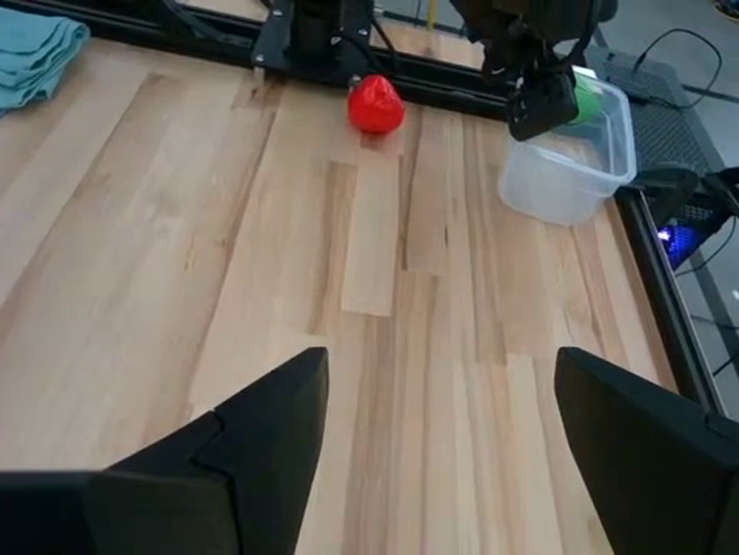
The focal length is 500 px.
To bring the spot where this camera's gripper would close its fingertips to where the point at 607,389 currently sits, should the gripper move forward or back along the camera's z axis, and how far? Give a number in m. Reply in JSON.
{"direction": "back", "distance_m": 0.026}

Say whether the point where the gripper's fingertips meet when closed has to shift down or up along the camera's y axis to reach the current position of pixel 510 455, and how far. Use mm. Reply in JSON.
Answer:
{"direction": "down", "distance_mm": 108}

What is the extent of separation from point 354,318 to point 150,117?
0.292m

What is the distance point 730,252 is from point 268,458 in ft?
7.473

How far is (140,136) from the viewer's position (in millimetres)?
483

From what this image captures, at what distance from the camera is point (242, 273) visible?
0.407m

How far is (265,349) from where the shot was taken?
0.371 metres

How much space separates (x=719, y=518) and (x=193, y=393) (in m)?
0.330

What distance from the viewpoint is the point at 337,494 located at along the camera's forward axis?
0.317m

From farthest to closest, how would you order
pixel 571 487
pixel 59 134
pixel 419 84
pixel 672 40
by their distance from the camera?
1. pixel 672 40
2. pixel 419 84
3. pixel 59 134
4. pixel 571 487

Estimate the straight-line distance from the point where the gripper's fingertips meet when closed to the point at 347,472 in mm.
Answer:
246

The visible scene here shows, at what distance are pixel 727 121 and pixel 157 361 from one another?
10.062ft

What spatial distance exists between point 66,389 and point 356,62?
43.7 centimetres

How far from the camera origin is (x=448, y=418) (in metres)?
0.360

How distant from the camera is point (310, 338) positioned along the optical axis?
0.382m

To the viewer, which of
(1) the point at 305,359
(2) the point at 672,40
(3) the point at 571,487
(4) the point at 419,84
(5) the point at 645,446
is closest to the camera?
(5) the point at 645,446

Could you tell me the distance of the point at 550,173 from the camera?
17.87 inches

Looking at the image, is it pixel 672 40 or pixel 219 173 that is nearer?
pixel 219 173

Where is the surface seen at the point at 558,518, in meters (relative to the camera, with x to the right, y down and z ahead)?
(0.128, 0.163, 0.328)

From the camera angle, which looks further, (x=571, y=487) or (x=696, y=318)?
(x=696, y=318)

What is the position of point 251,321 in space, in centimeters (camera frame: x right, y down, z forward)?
(-8.8, 3.3, 38.3)

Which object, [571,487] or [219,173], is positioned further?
[219,173]

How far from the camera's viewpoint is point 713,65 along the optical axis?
9.385 feet

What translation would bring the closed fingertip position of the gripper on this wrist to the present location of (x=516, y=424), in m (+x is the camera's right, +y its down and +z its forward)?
(0.092, 0.090, 0.258)

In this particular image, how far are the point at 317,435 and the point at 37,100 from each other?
1.737 ft

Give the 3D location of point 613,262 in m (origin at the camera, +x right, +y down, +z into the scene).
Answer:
(0.246, -0.015, 0.487)

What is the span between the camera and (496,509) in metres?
0.326
